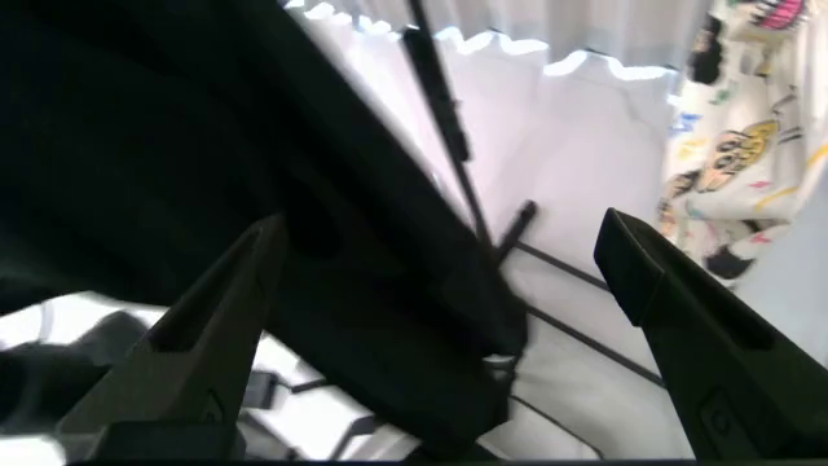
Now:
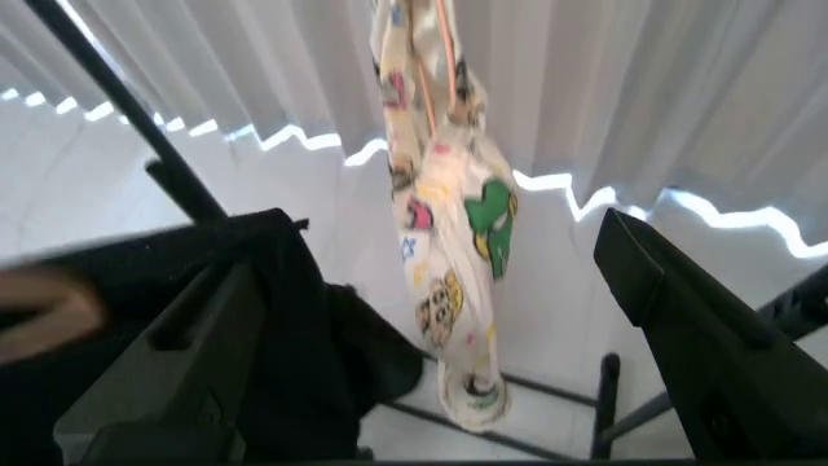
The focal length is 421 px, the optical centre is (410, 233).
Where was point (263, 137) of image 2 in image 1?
[465, 38]
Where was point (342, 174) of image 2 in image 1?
[539, 84]
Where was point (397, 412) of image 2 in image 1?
[565, 332]
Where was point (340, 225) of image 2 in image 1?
[532, 138]
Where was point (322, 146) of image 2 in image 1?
[525, 52]
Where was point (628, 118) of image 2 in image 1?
out of view
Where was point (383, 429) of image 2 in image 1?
[546, 344]
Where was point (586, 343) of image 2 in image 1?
[821, 318]
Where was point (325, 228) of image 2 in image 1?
[515, 138]
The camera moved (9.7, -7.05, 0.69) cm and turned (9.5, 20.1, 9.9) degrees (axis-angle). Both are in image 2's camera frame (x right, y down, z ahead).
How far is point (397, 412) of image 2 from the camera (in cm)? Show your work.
Match in image 1: (565, 332)
Lens distortion: small
Without the rotation = (565, 332) rotated by (-9.5, -20.1, -9.9) degrees = (435, 384)
Shift in x = 435 - 397 = 38 px
Pixels from centre = 435 - 410 = 25 px
Depth = (focal length * move right - pixels from centre * move ahead) / shift = (421 * 9.7 - 25 * 0.69) / 38 = (4083.7 - 17.25) / 38 = 4066.45 / 38 = 107.0 cm
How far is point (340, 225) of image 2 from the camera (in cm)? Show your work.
Match in image 1: (532, 138)
Lens distortion: small
Without the rotation = (532, 138) rotated by (-9.5, -20.1, -9.9) degrees = (369, 206)
Shift in x = 369 - 340 = 29 px
Pixels from centre = 369 - 410 = -41 px
Depth = (focal length * move right - pixels from centre * move ahead) / shift = (421 * 9.7 - (-41) * 0.69) / 29 = (4083.7 - (-28.29)) / 29 = 4111.99 / 29 = 141.8 cm
